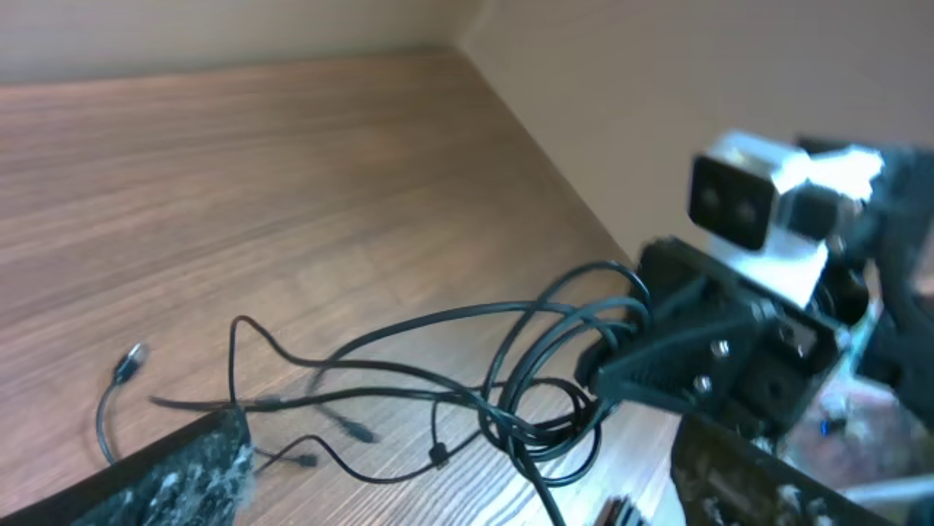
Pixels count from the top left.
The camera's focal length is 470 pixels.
Query: Would the gripper have to move left or right to meet the small plug at (132, 363)?
Result: left
Query: How deep is the small plug at (132, 363) relative to the fingertips, in the gripper's pointing direction?
Result: roughly 242 mm
